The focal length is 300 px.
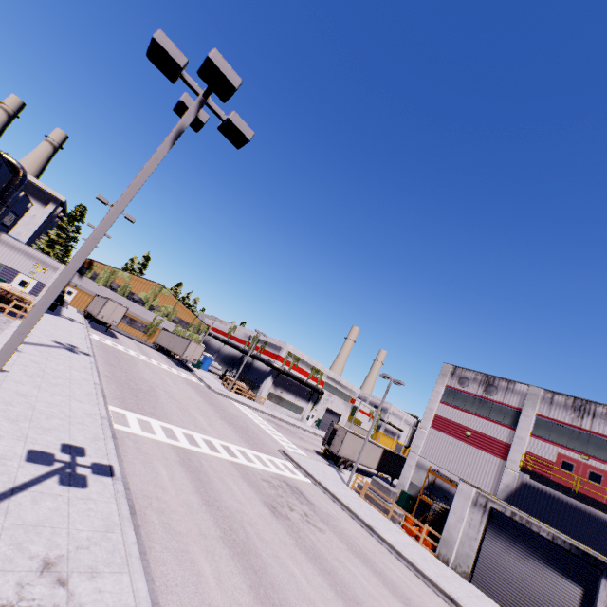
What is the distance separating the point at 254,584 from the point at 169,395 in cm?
1899

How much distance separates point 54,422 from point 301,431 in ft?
128

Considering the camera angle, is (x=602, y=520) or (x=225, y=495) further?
(x=602, y=520)

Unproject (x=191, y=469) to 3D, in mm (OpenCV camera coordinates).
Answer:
(-5176, 7665, 13977)

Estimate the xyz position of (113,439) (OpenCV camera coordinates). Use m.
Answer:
(-8.01, 5.73, 12.78)

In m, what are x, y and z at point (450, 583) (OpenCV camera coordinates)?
(7.77, 14.86, 16.09)

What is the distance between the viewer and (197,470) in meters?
14.2

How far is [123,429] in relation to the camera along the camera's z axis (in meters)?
14.5

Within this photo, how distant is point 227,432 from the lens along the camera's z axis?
2334 centimetres

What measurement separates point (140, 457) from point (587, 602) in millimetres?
22387

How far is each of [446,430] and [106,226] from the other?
33376 mm

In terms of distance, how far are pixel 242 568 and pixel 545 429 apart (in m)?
27.4

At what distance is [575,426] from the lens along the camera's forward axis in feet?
79.0

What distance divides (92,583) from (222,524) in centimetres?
566

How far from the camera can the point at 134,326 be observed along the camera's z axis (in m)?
54.0

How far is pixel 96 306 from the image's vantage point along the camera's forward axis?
42.1m

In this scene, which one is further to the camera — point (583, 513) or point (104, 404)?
point (583, 513)

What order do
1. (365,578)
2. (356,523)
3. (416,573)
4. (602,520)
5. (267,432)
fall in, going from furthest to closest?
(267,432) > (602,520) > (356,523) > (416,573) > (365,578)

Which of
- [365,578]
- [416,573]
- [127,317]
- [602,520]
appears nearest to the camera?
[365,578]

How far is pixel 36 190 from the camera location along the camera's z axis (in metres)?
55.9

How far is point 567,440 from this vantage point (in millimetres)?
24031

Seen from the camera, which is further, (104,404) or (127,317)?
(127,317)

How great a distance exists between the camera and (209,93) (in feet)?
20.9
